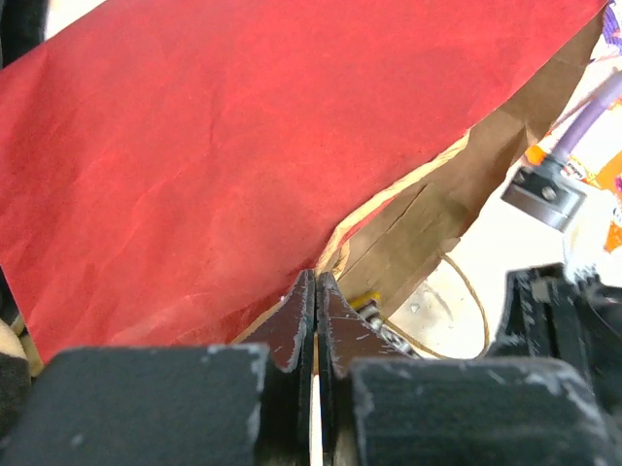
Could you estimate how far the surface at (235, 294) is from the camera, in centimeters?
~16.2 cm
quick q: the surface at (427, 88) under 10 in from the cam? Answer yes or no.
Yes
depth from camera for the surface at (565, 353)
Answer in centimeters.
~18.3 cm
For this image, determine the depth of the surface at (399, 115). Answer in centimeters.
~17.2 cm
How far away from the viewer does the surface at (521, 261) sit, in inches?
~14.7 in
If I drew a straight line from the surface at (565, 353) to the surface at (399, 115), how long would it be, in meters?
~0.141 m
